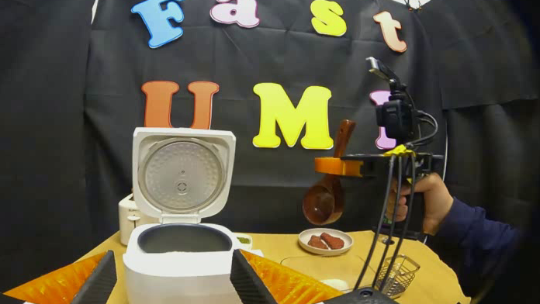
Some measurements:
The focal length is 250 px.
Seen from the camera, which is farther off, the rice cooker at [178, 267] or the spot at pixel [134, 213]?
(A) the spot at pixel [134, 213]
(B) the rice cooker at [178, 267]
(A)

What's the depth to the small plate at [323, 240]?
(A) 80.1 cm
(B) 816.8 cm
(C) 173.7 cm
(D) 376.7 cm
(A)

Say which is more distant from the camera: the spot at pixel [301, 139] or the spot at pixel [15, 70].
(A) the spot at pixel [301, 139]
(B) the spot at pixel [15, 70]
(A)

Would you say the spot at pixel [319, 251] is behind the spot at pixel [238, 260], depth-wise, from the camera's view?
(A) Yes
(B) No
(A)

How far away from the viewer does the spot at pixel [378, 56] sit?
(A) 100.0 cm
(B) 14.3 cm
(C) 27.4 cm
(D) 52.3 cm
(A)

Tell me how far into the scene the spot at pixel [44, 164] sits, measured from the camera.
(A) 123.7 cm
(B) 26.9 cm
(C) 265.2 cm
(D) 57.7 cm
(D)

